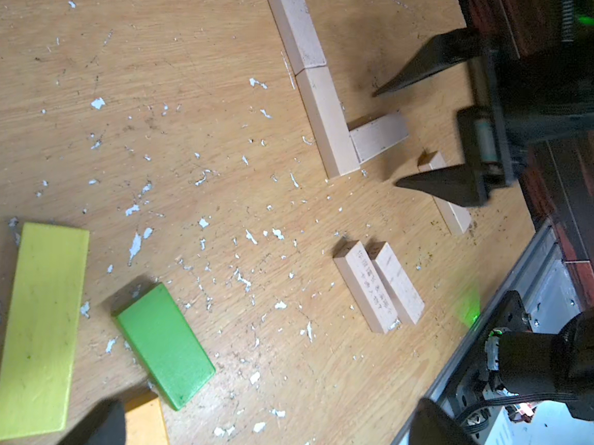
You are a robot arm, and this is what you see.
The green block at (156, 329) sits 19.0 cm from the camera.
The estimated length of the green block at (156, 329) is 5.9 cm.
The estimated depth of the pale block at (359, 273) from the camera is 28.9 cm.
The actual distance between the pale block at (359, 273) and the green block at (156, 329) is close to 17.2 cm.
